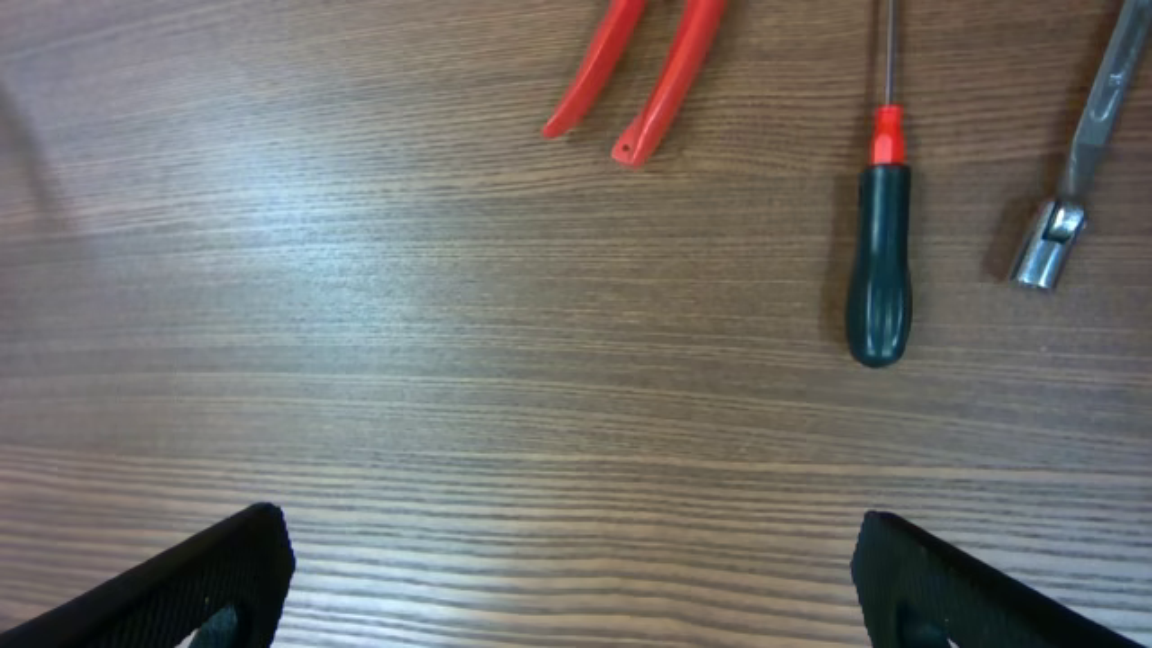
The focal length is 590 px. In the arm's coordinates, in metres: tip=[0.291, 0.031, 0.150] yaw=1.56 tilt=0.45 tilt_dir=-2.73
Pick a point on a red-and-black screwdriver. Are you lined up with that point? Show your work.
Red-and-black screwdriver: pixel (882, 279)
Spot straight below the gripper: (644, 395)
Error right in the picture ≈ 0.090 m
Error up in the picture ≈ 0.049 m
Picture right, in the arm's axes = (cos(yaw), sin(yaw)) = (cos(1.56), sin(1.56)) = (0.011, 1.000)
Picture up, in the arm's axes = (-sin(yaw), cos(yaw)) = (-1.000, 0.011)
Move = error right * picture right + error up * picture up = 0.090 * (0.011, 1.000) + 0.049 * (-1.000, 0.011) = (-0.048, 0.091) m
Goal = tip + move = (0.291, 0.031) + (-0.048, 0.091) = (0.243, 0.122) m
Length of the move = sqrt((-0.048)^2 + 0.091^2) = 0.103 m
Lined up (within 0.02 m)? 0.103 >= 0.02, so no
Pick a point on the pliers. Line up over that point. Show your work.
Pliers: pixel (641, 137)
Spot straight below the gripper: (644, 395)
Error right in the picture ≈ 0.000 m
Error up in the picture ≈ 0.107 m
Picture right, in the arm's axes = (cos(yaw), sin(yaw)) = (cos(1.56), sin(1.56)) = (0.011, 1.000)
Picture up, in the arm's axes = (-sin(yaw), cos(yaw)) = (-1.000, 0.011)
Move = error right * picture right + error up * picture up = 0.000 * (0.011, 1.000) + 0.107 * (-1.000, 0.011) = (-0.107, 0.001) m
Goal = tip + move = (0.291, 0.031) + (-0.107, 0.001) = (0.184, 0.032) m
Length of the move = sqrt((-0.107)^2 + 0.001^2) = 0.107 m
Already lined up (within 0.02 m)? 0.107 >= 0.02, so no
